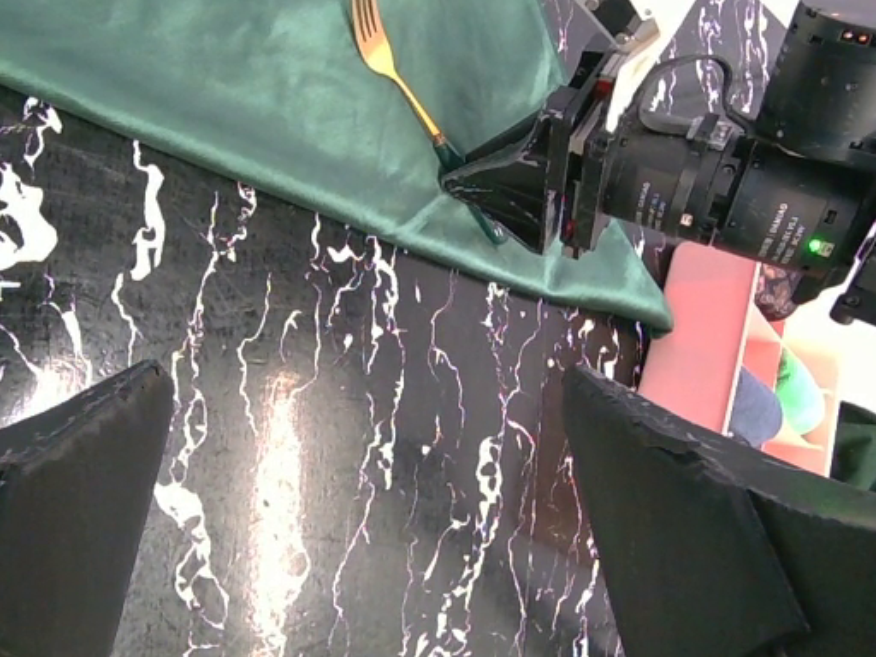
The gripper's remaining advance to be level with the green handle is 25 cm.
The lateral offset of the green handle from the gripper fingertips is 5 cm to the right.
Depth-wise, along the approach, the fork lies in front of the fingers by 28 cm.
